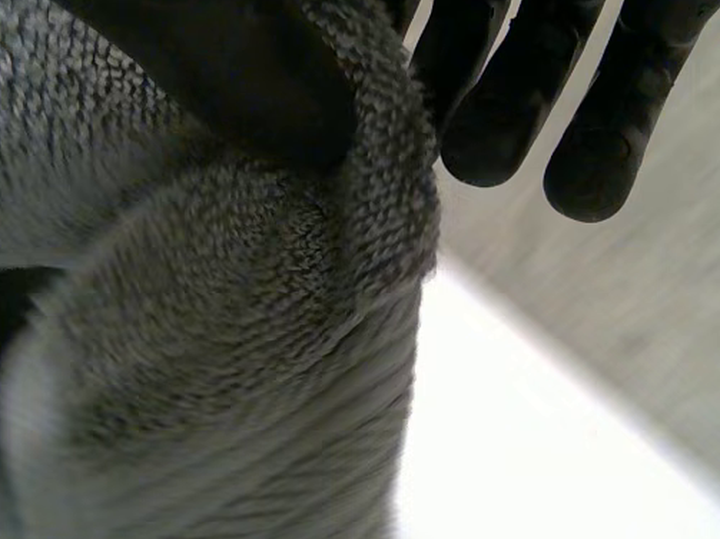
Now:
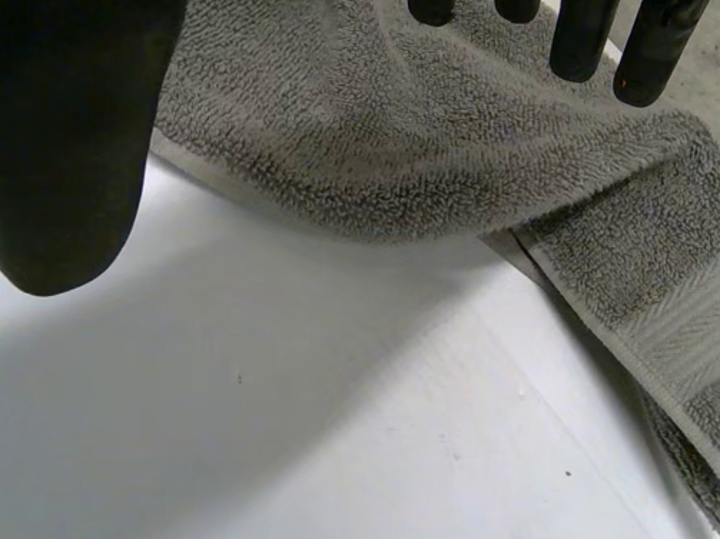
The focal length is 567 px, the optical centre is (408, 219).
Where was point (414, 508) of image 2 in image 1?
out of view
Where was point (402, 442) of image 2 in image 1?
out of view
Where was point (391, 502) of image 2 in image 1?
out of view
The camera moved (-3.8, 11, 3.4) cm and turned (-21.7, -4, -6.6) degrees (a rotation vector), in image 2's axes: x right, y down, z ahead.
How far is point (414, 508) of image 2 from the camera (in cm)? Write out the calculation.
In image 1: out of view, so can't triangulate
Depth ≈ 16.0 cm
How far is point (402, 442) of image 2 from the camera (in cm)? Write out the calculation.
In image 1: out of view, so can't triangulate
Depth ≈ 16.9 cm
